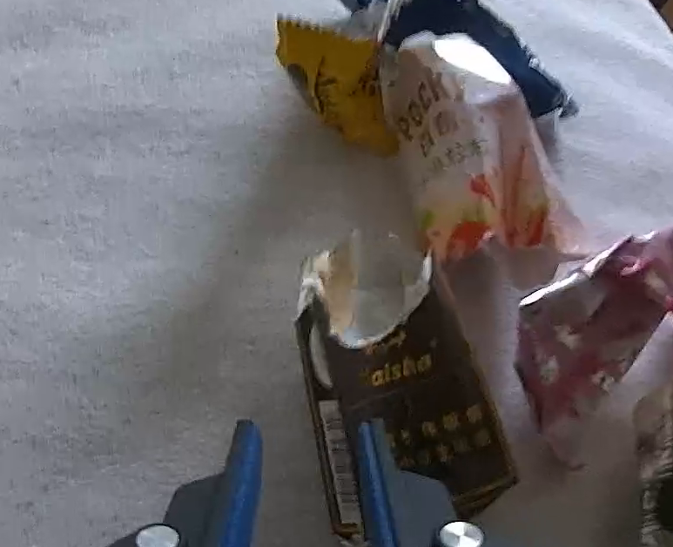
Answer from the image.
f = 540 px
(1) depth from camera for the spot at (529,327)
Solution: 151 millimetres.
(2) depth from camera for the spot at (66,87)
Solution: 182 millimetres.
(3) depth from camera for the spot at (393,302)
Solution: 145 millimetres.
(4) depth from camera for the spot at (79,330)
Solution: 144 millimetres.
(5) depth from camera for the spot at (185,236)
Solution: 166 millimetres.
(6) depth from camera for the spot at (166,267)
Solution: 160 millimetres.
